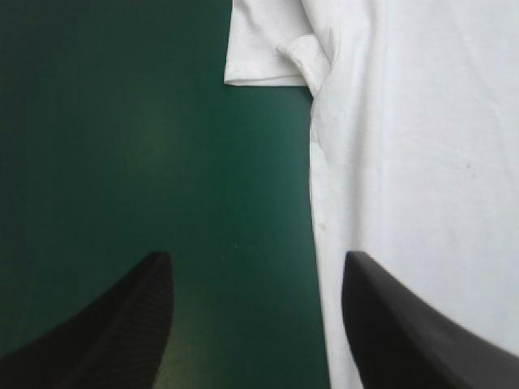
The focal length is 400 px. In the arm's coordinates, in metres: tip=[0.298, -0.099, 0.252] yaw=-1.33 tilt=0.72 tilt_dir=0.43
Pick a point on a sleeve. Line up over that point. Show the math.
Sleeve: pixel (268, 49)
Where the gripper would land: (301, 299)
Gap right in the image ≈ -0.016 m
Gap up in the image ≈ 0.210 m
Image right, in the arm's axes = (cos(yaw), sin(yaw)) = (cos(-1.33), sin(-1.33)) = (0.238, -0.971)
Image up, in the arm's axes = (-sin(yaw), cos(yaw)) = (0.971, 0.238)
Move = gap right × image right + gap up × image up = -0.016 × (0.238, -0.971) + 0.210 × (0.971, 0.238) = (0.200, 0.066) m
New position = tip + move = (0.298, -0.099) + (0.200, 0.066) = (0.498, -0.033) m
Length of the move = √(0.200² + 0.066²) = 0.211 m
Lined up before moving (within 0.02 m)? 0.211 ≥ 0.02, so no
